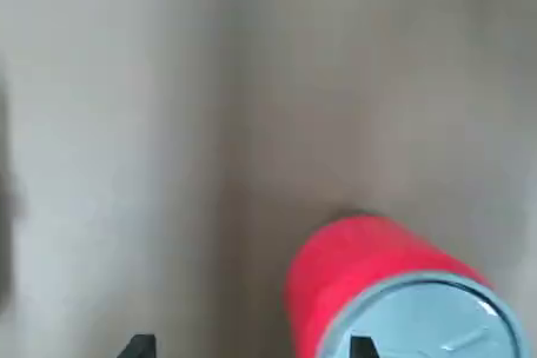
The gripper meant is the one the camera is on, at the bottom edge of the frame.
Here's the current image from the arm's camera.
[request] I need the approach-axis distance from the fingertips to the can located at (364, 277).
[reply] 19.5 centimeters in the pointing direction.
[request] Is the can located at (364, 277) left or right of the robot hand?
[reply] The can located at (364, 277)? right.
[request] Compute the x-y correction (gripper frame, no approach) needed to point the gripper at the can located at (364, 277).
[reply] Move the gripper 7.1 centimeters to the right and 3.0 centimeters down.
